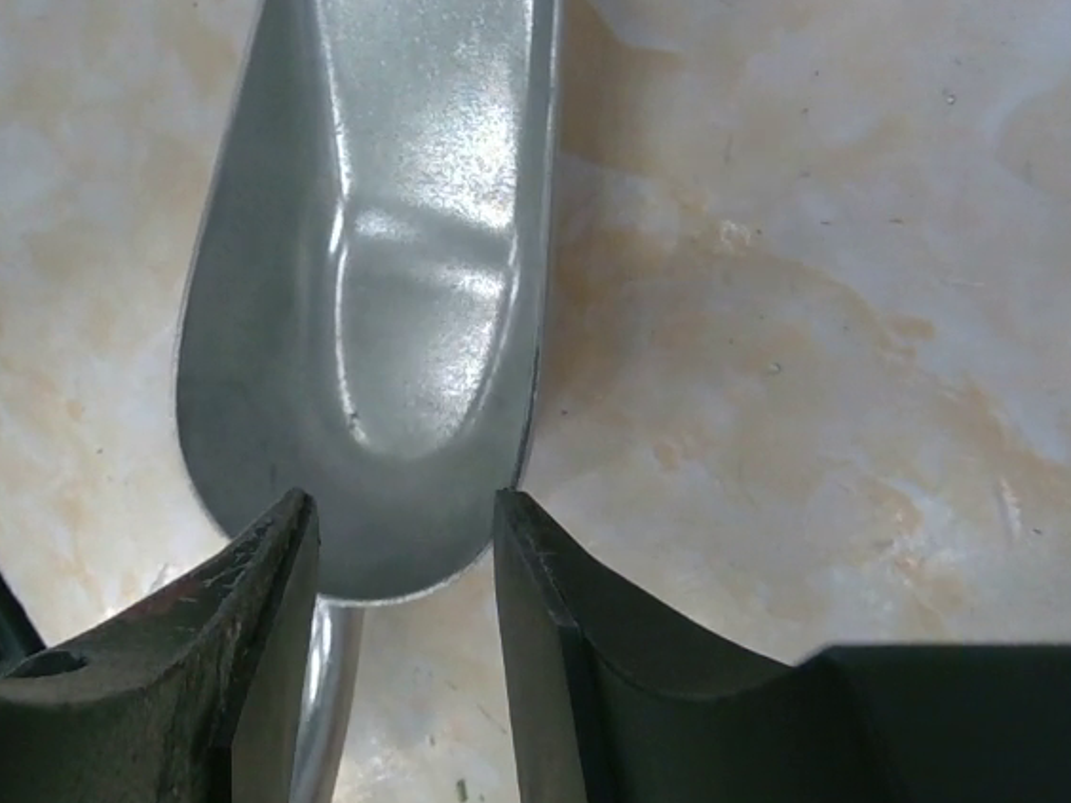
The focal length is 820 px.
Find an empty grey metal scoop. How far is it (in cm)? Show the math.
Location: (386, 293)
Opposite edges: (195, 244), (545, 276)
Size in the image = sqrt((545 - 195)**2 + (276 - 244)**2) = 351 px
Real size ~ 7.4 cm
Depth = focal length * real size / size in the image = 820 * 7.4 / 351 = 17.3 cm
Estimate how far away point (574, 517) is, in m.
0.19
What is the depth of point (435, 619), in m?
0.21
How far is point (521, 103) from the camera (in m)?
0.17
